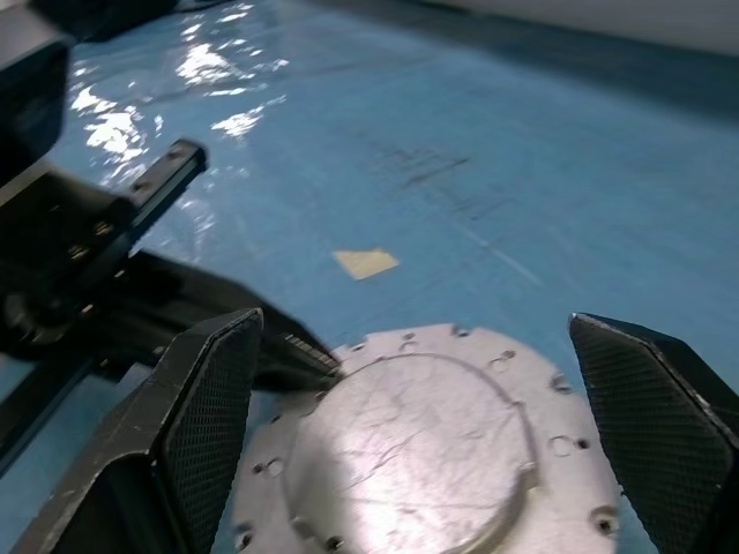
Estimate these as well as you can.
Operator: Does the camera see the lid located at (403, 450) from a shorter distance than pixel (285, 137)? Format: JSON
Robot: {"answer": true}
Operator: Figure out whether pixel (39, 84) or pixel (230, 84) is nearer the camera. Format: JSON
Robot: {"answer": "pixel (39, 84)"}
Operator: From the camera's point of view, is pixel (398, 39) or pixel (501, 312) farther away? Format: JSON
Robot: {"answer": "pixel (398, 39)"}
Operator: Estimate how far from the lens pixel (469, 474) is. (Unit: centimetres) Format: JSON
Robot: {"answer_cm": 10.4}
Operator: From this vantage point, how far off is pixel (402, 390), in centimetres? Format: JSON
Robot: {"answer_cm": 12.5}
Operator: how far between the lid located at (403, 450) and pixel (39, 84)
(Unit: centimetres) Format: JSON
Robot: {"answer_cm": 12.2}
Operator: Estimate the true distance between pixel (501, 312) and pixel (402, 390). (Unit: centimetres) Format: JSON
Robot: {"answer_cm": 9.6}
